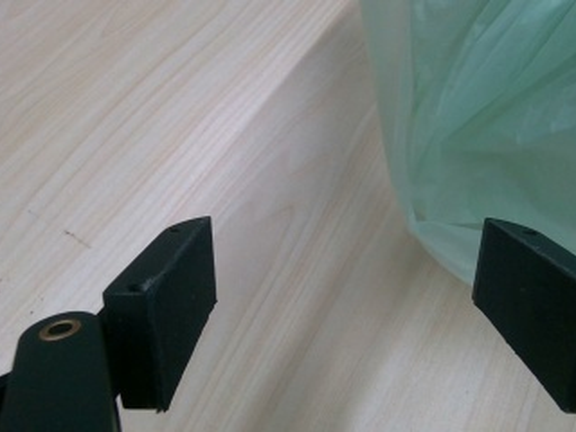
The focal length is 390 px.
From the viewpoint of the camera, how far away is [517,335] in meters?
0.084

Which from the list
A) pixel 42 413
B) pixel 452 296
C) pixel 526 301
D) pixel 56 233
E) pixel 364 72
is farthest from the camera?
pixel 364 72

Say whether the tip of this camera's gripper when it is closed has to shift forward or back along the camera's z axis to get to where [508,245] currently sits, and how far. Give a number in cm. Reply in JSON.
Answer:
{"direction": "back", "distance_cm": 2.6}

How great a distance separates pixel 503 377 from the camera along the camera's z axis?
188mm

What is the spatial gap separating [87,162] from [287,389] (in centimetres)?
17.7

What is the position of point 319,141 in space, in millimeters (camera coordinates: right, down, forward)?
(20, -47, 246)

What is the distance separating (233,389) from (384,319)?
0.083 m

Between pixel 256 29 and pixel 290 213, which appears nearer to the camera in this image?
pixel 290 213

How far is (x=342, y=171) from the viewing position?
23.7 cm

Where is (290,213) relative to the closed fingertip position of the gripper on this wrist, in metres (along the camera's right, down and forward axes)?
(-0.015, -0.009, 0.114)

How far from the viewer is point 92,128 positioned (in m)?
0.254

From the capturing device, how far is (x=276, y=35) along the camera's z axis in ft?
0.931

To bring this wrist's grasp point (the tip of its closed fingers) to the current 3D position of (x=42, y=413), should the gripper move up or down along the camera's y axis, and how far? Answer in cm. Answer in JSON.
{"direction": "down", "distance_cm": 1.7}

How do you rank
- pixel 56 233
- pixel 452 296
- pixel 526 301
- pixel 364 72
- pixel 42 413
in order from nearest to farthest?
pixel 42 413 → pixel 526 301 → pixel 452 296 → pixel 56 233 → pixel 364 72

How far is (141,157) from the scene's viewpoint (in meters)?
0.245

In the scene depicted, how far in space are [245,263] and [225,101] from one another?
0.112 m

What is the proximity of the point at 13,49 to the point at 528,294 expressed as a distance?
34.2cm

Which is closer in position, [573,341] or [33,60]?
[573,341]

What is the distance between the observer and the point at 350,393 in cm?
18.8

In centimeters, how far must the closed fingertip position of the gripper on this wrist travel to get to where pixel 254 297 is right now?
10.7

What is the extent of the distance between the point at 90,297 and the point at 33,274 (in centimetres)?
3.6

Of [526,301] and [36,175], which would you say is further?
[36,175]

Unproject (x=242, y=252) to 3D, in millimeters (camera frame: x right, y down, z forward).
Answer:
(-25, 20, 218)

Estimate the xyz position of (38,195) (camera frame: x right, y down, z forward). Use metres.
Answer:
(-0.145, -0.012, 0.236)

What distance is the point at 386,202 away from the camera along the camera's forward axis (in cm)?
22.8

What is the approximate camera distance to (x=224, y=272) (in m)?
0.214

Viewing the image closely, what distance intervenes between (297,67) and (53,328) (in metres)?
0.240
